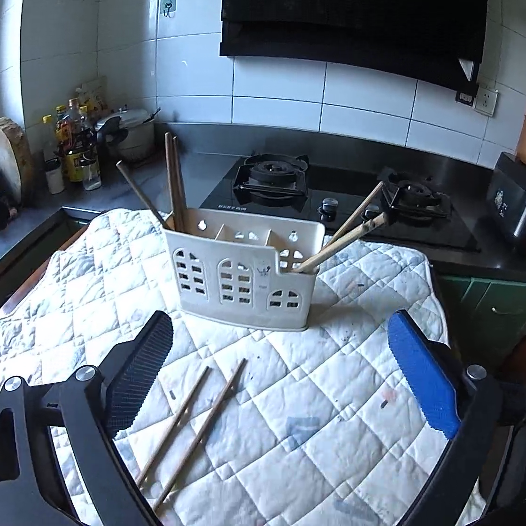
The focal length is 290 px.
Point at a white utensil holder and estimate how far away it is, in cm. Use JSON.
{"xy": [233, 262], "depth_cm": 33.1}
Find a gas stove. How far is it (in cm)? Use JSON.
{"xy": [277, 185], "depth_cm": 80.7}
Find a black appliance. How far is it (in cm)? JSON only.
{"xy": [520, 213], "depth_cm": 60.3}
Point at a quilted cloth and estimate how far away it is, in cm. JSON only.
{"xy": [321, 436], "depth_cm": 26.2}
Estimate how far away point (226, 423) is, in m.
0.269
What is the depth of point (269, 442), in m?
0.255
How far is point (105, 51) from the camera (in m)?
0.902
